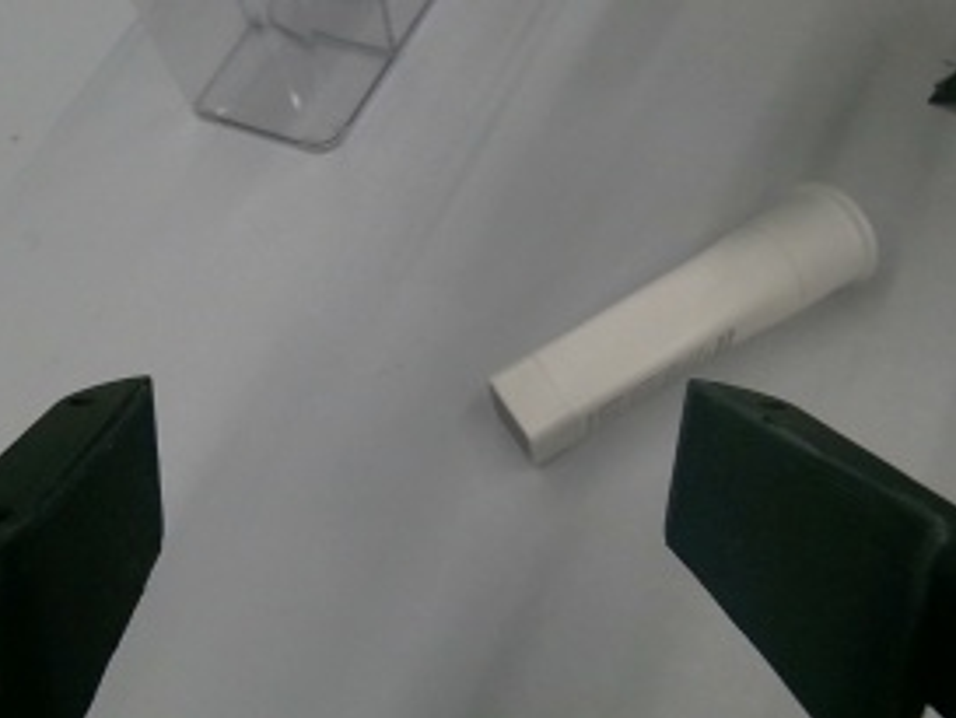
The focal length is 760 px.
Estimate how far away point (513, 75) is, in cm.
23.8
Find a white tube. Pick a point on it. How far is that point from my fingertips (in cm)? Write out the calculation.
Where the fingertips would meet: at (433, 470), depth ≈ 11.4 cm
White tube: at (796, 253), depth ≈ 17.0 cm
Forward = object depth − fingertip depth = 17.0 − 11.4 = 5.6 cm
Right of the fingertips ≈ 8.7 cm
Down from the fingertips ≈ -4.5 cm
Total distance = √(forward² + right² + down²) = √(5.6² + 8.7² + (-4.5)²) = 11.3 cm
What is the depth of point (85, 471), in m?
0.082
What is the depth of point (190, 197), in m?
0.246
